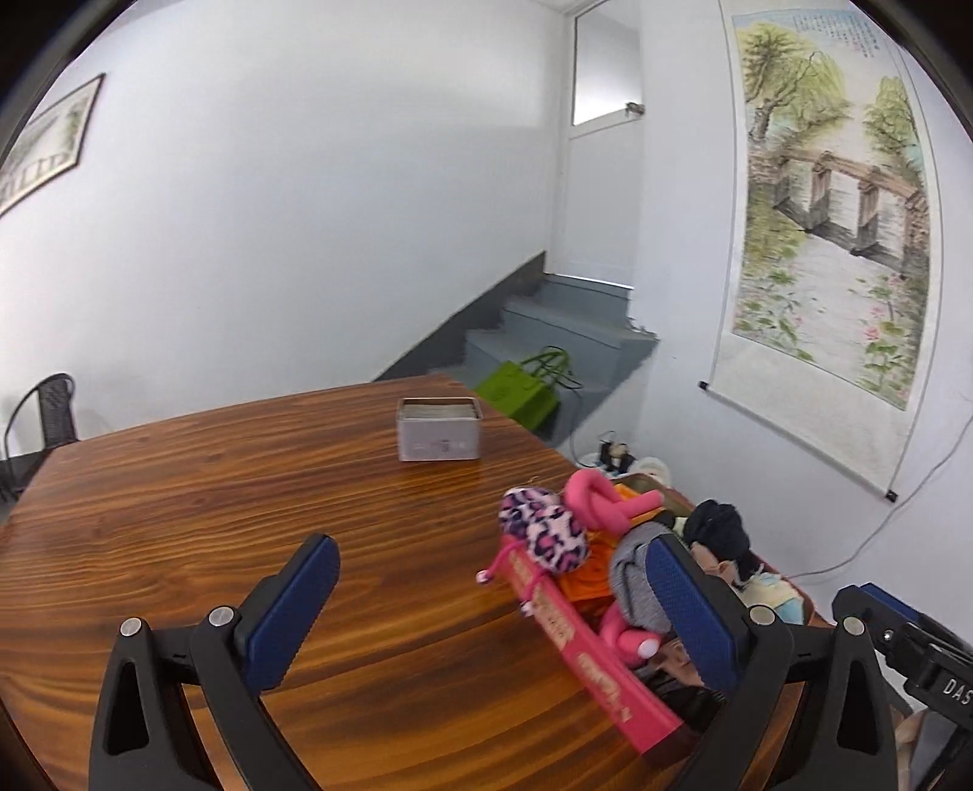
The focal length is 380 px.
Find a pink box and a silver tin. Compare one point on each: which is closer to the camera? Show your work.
Pink box: at (584, 658), depth ≈ 21.2 cm
Silver tin: at (439, 429), depth ≈ 47.3 cm
Comparison: 21.2 < 47.3
Closer to the camera: pink box
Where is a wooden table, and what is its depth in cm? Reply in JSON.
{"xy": [244, 487], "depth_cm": 39.3}
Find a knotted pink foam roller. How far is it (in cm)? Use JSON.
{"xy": [599, 496], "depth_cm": 26.4}
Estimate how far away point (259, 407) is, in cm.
60.2
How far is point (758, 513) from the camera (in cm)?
98.5
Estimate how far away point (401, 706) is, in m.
0.197
